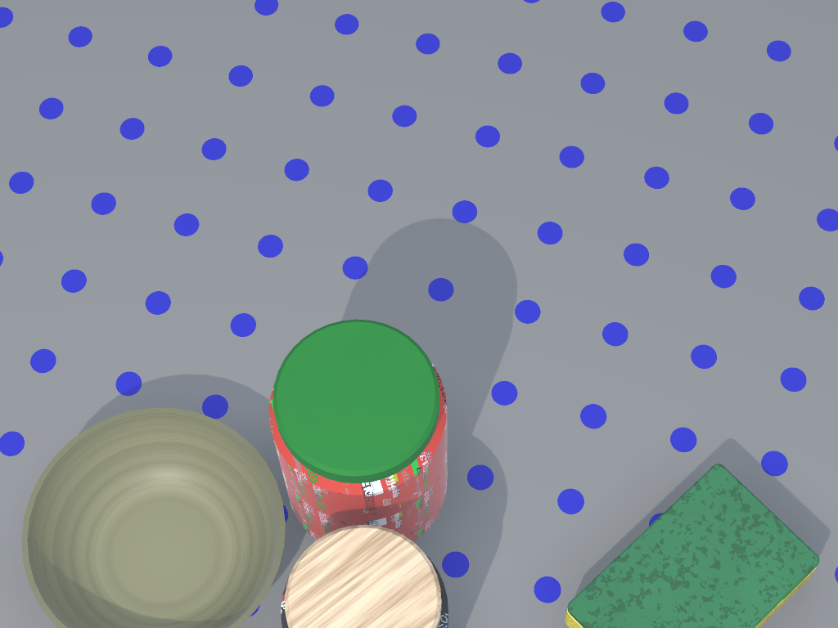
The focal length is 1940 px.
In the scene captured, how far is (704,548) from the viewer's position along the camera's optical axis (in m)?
0.98

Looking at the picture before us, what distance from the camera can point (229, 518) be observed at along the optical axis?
101.9 centimetres

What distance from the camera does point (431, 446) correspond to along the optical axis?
0.92 meters

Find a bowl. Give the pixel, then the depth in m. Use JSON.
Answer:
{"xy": [154, 525], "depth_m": 1.021}

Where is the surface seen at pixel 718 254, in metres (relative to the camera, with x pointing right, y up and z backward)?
(0.167, 0.033, -1.080)

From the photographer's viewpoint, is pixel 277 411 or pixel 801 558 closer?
pixel 277 411

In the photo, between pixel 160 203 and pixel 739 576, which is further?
pixel 160 203

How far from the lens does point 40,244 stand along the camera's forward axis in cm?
108.9

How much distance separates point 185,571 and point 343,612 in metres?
0.15

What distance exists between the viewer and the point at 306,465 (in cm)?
90.5

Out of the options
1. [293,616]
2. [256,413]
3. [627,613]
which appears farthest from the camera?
[256,413]

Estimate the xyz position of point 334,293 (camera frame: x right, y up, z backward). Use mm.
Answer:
(-47, 11, -1074)

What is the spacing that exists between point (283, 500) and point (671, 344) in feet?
0.75

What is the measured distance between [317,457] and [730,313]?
28.5 cm

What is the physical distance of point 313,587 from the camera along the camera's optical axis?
896mm

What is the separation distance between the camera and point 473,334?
1064 mm

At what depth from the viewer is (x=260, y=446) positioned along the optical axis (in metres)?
1.04

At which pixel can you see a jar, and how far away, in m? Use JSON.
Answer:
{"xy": [361, 430], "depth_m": 0.901}

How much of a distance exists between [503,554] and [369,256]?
187mm
